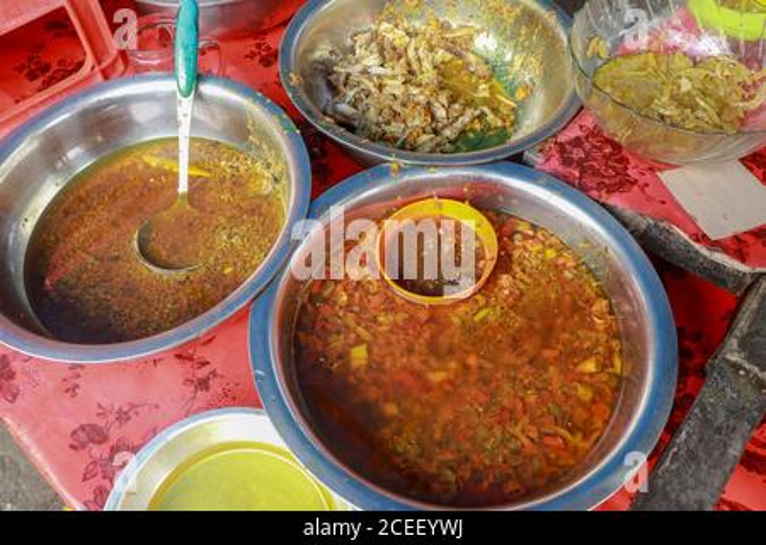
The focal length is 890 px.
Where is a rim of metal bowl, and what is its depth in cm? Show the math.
Pixel: (555, 499)
Edges: (252, 360), (674, 349)
Span in the image = √((674 - 252)² + (360 - 349)²) = 422 px
Real span ≈ 35.1 cm
Depth = focal length · real span / span in the image = 890 · 35.1 / 422 = 74.0 cm
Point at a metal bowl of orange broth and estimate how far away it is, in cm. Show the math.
Pixel: (441, 384)
Edges: (254, 363), (673, 353)
Span in the image = √((673 - 254)² + (363 - 353)²) = 419 px
Real span ≈ 37.1 cm
Depth = focal length · real span / span in the image = 890 · 37.1 / 419 = 78.8 cm
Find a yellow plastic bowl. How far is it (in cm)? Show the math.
Pixel: (438, 213)
Edges: (377, 256), (496, 234)
Span in the image = √((496 - 377)² + (256 - 234)²) = 121 px
Real span ≈ 12.1 cm
Depth = focal length · real span / span in the image = 890 · 12.1 / 121 = 89.0 cm
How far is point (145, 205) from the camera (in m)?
0.918
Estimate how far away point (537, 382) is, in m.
0.800
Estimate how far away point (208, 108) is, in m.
0.944
